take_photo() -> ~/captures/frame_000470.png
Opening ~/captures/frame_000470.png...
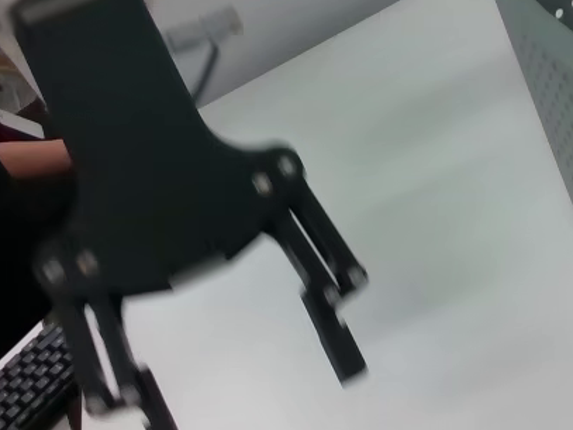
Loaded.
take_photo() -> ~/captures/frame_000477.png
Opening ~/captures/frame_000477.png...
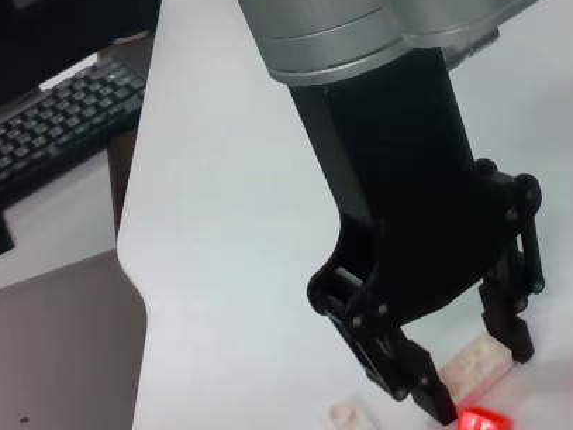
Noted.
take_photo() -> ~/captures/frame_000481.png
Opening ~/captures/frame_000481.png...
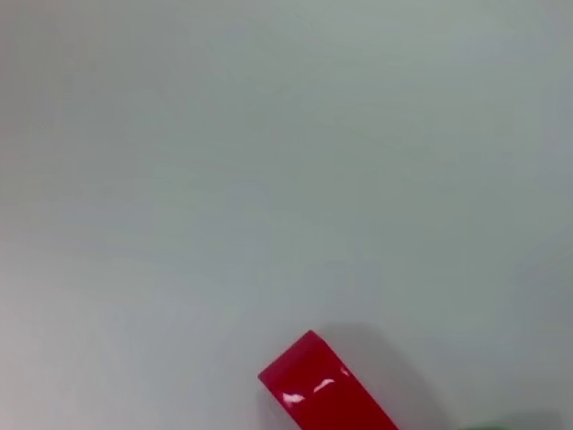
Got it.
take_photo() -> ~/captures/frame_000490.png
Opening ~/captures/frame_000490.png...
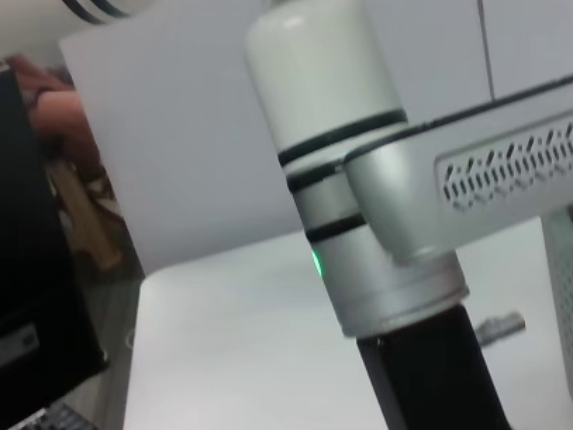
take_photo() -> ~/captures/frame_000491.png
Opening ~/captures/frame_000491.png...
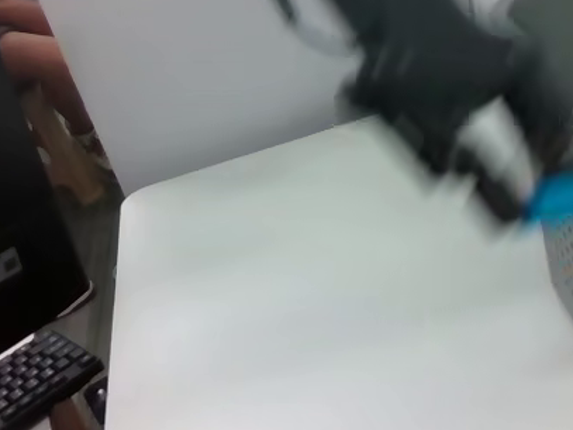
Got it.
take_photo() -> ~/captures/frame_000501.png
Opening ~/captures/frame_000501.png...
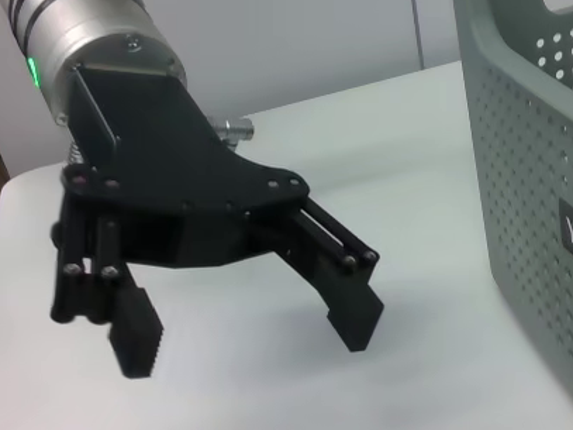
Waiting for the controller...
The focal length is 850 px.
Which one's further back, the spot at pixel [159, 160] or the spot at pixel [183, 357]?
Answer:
The spot at pixel [183, 357], I'd say.
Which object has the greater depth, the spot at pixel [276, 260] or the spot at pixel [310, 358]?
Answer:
Probably the spot at pixel [276, 260].
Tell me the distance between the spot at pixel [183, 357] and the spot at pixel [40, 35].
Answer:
The distance is about 19 centimetres.
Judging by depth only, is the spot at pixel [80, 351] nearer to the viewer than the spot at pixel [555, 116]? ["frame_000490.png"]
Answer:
no
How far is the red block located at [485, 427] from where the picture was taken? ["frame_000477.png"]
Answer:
31 centimetres or so.
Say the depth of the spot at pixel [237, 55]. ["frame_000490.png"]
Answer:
That's 81 centimetres.
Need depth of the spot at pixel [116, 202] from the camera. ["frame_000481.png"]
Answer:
19 centimetres from the camera.
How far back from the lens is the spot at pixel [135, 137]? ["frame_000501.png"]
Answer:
Maybe 33 centimetres.
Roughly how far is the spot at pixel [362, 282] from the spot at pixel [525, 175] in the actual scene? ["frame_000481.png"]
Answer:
I'd say 5 centimetres.
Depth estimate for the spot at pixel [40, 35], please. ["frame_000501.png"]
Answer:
Close to 38 centimetres.
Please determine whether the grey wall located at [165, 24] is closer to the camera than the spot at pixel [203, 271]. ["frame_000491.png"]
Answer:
no
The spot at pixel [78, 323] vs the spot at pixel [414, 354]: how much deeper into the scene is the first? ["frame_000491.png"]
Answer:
Looks like 151 centimetres.
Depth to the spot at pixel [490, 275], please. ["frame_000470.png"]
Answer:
Somewhere near 45 centimetres.
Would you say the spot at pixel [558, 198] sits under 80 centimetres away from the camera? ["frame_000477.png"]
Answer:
yes
